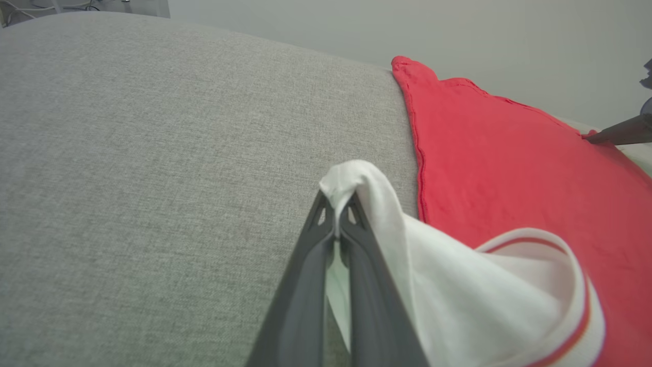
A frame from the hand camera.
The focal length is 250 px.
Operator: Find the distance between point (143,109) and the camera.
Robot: 17.0 cm
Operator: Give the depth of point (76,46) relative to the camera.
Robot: 21.1 cm
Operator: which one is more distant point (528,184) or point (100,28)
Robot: point (100,28)
